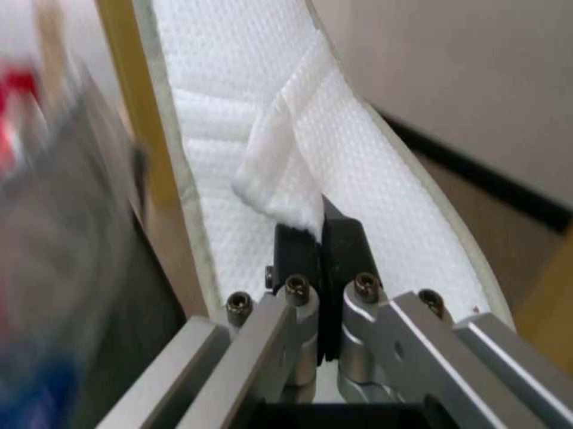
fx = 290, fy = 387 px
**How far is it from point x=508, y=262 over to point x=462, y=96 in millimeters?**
316mm

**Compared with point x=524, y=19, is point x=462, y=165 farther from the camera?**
yes

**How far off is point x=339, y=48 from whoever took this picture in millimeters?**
945mm

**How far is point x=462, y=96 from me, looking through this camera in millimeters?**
710mm

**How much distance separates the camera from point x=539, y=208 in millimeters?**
650mm

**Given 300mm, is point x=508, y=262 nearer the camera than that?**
no

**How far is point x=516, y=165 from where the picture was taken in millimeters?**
667mm

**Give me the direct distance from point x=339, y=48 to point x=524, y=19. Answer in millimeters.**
491mm

